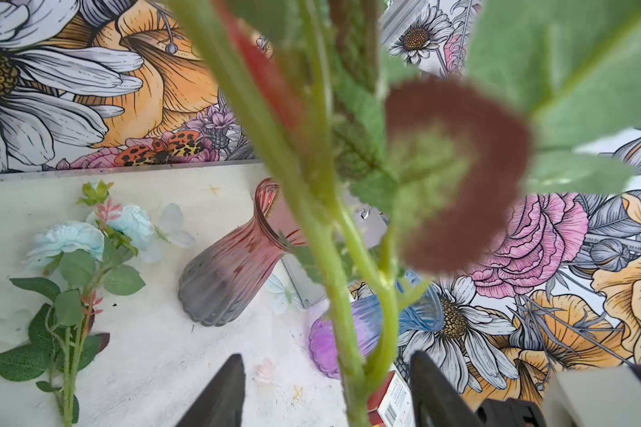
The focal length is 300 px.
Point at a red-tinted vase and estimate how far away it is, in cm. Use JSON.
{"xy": [231, 274], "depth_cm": 38.5}
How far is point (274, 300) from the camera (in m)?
0.549
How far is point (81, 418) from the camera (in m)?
0.305
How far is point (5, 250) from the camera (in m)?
0.342
